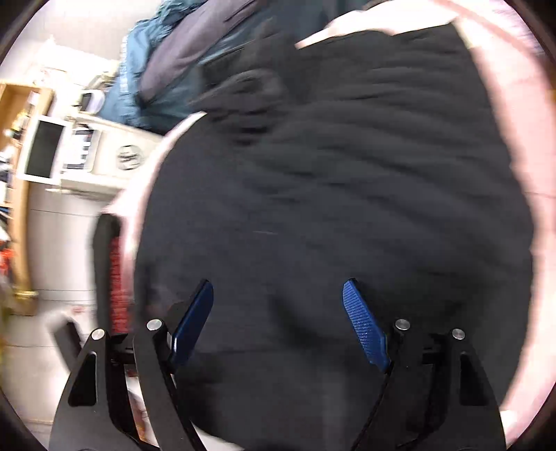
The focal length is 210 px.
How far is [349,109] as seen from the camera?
6.51 inches

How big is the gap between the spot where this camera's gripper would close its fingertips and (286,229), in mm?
70

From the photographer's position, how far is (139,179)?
0.424m

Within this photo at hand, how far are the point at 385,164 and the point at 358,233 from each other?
60 mm

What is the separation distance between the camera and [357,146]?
0.161 m

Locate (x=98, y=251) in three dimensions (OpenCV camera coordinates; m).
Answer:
(-0.524, 0.068, 0.460)

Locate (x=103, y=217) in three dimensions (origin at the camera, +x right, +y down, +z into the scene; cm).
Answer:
(-52.8, -3.2, 48.7)

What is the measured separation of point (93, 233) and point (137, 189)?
258mm

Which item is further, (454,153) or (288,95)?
(288,95)

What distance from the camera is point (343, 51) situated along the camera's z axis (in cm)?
17.0

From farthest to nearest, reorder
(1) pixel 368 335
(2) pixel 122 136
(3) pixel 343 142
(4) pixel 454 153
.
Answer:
(2) pixel 122 136, (3) pixel 343 142, (4) pixel 454 153, (1) pixel 368 335

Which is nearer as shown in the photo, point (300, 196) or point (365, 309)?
point (365, 309)

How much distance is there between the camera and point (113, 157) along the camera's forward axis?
81.7 centimetres

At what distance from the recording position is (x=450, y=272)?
0.376 feet

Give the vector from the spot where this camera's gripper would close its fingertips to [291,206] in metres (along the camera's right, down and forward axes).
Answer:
(0.011, -0.055, 0.061)

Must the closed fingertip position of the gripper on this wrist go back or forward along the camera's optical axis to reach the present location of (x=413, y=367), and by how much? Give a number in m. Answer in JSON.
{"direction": "back", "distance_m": 0.081}

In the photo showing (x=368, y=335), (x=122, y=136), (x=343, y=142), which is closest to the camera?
(x=368, y=335)

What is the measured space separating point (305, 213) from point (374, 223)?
2.31 inches

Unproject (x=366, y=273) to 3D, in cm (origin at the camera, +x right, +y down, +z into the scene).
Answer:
(6.6, 3.4, 14.8)

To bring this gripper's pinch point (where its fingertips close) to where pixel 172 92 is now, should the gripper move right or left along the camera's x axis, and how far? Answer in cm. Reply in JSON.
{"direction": "left", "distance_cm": 51.1}

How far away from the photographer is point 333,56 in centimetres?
17.7

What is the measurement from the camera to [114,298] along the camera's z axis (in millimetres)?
456

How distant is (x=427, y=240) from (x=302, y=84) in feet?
0.649

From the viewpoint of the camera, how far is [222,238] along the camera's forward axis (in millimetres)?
215

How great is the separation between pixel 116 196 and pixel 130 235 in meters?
0.765

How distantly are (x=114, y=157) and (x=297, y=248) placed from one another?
1.143 meters
